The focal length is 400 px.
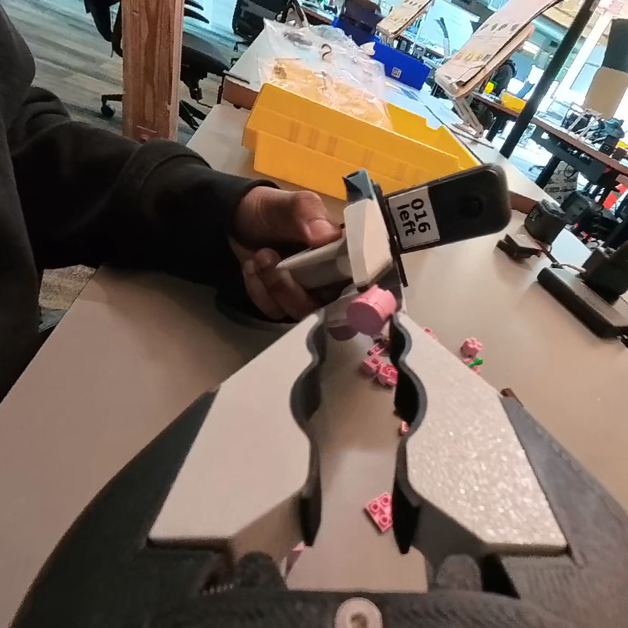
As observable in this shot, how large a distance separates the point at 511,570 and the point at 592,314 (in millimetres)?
537

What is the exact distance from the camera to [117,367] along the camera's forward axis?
0.792ft

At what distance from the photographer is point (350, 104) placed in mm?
604

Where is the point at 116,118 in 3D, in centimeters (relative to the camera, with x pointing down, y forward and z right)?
(-107.1, 249.6, -107.1)

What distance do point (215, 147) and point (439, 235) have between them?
1.258 feet

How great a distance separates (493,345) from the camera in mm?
378

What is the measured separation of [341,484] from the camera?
0.704 ft

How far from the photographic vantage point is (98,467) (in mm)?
192

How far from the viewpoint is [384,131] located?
48.6 cm

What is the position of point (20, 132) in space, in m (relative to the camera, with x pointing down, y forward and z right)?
(-0.118, 0.307, -0.193)

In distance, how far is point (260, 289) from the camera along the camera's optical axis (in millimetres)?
266

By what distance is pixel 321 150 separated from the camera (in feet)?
1.674

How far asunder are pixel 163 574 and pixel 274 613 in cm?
2.0

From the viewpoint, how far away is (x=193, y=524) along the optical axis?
6.5 centimetres

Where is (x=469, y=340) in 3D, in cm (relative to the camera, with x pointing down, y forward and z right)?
(2.6, 34.8, 14.5)
